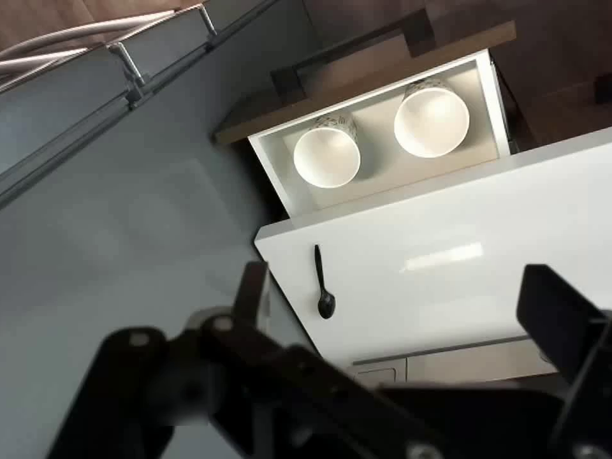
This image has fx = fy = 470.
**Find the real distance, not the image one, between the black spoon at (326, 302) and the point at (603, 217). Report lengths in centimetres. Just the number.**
37.5

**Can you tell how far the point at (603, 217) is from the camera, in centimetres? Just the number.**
55.7

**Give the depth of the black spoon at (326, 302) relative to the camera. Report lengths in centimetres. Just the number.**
70.2

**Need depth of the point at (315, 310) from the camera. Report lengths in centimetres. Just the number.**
72.7

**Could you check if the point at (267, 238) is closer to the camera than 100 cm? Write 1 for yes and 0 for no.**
1

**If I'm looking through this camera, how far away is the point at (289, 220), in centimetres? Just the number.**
68.7

